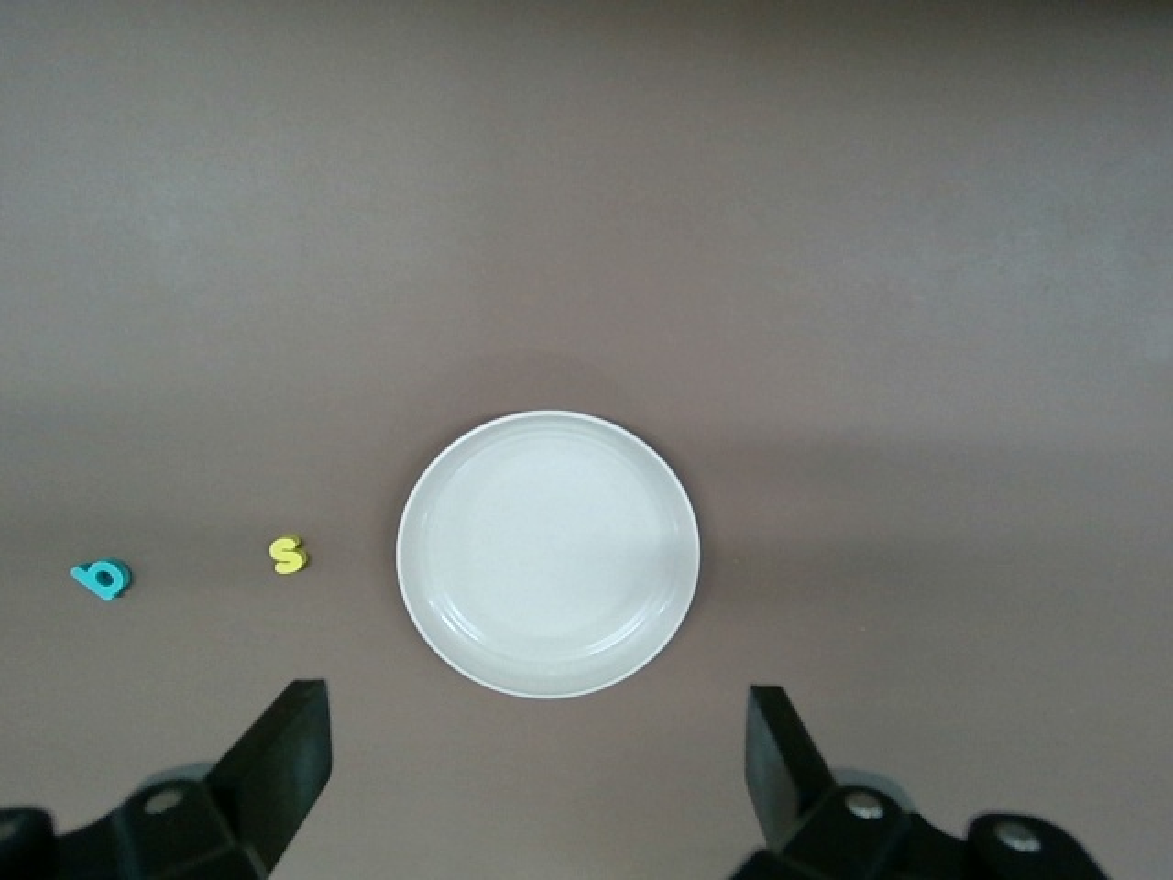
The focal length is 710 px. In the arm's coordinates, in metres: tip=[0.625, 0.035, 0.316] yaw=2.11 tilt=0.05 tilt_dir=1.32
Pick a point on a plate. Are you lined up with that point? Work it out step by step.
Plate: pixel (547, 549)
Where the gripper would land: (554, 463)
Gap right in the image ≈ -0.006 m
Gap up in the image ≈ -0.059 m
Image right, in the arm's axes = (cos(yaw), sin(yaw)) = (cos(2.11), sin(2.11)) = (-0.513, 0.858)
Image up, in the arm's axes = (-sin(yaw), cos(yaw)) = (-0.858, -0.513)
Move = gap right × image right + gap up × image up = -0.006 × (-0.513, 0.858) + (-0.059) × (-0.858, -0.513) = (0.054, 0.025) m
New position = tip + move = (0.625, 0.035) + (0.054, 0.025) = (0.679, 0.060) m
Length of the move = √(0.054² + 0.025²) = 0.060 m
Lined up (within 0.02 m)? 0.060 ≥ 0.02, so no
